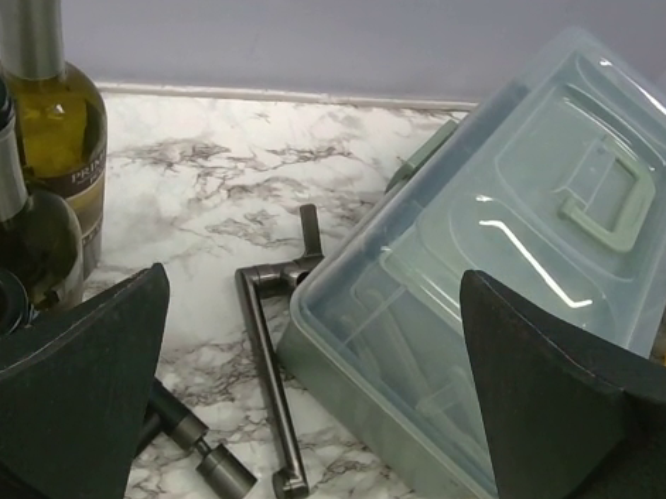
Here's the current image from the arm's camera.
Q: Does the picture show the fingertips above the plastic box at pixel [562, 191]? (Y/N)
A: N
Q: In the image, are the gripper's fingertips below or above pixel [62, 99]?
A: Below
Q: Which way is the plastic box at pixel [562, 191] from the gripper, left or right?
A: Right
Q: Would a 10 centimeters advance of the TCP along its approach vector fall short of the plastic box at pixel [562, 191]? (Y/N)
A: Y
